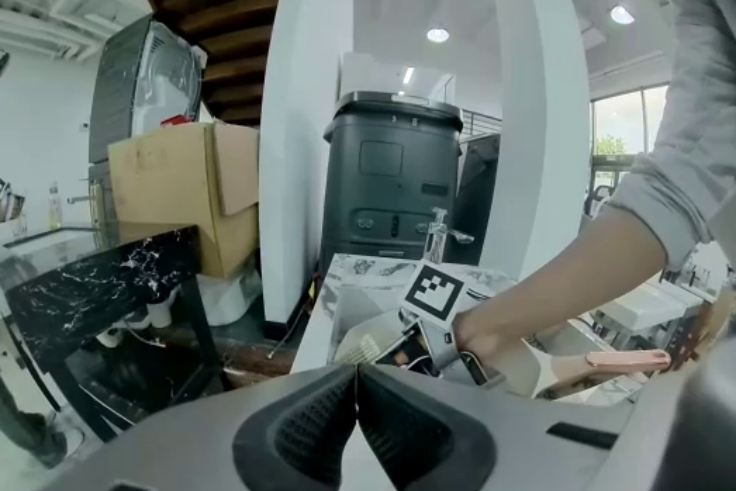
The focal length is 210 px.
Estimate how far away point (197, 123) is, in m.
0.432
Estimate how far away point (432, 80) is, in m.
3.452
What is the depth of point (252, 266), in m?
1.192
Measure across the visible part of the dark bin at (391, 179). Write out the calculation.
Real size ≈ 53.8 cm
Opposite edges: (326, 183), (456, 187)
Apparent size = √((456 - 326)² + (187 - 183)²) = 130 px
